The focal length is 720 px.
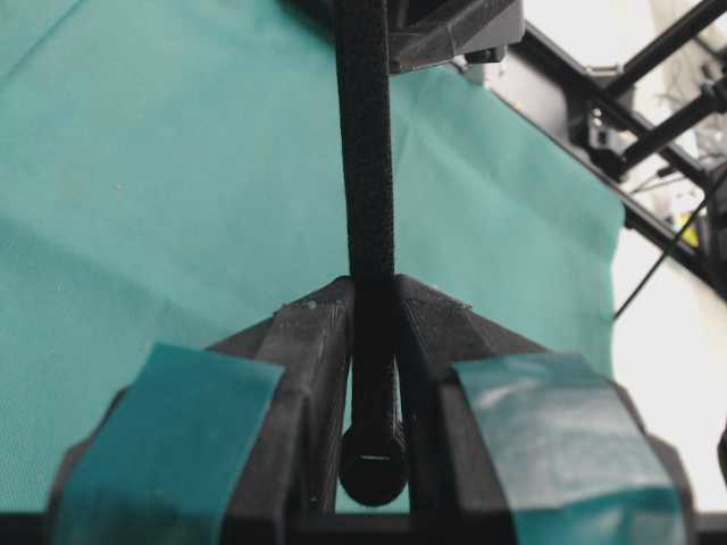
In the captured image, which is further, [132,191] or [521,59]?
[521,59]

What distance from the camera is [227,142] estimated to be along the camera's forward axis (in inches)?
17.60

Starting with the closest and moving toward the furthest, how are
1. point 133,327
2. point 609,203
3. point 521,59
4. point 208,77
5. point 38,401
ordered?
point 38,401 < point 133,327 < point 208,77 < point 609,203 < point 521,59

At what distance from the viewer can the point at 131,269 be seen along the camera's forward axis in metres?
0.359

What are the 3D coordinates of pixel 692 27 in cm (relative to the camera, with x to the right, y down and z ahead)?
(38.1, -26.9, 80.5)

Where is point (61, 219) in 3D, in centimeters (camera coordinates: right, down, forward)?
(-14.1, -2.3, 35.2)

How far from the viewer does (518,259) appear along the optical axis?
56.1 cm

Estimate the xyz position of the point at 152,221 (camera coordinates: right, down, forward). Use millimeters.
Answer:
(-105, -24, 382)

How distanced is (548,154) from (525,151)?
3.2 centimetres

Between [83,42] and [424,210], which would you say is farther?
[424,210]

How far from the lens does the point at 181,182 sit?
408 mm

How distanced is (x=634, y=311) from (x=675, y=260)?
0.433ft

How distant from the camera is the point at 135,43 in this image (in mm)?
448

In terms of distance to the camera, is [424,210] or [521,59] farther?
[521,59]

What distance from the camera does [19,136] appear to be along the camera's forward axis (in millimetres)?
364

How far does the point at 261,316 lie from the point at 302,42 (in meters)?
0.253

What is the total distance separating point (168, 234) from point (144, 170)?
1.64 inches

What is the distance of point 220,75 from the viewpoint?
0.477m

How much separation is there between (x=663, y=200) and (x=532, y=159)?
0.226 meters

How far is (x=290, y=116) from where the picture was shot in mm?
496

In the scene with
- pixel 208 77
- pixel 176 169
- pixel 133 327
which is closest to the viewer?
pixel 133 327

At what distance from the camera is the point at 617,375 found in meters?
0.561

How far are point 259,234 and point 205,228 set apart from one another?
35 millimetres
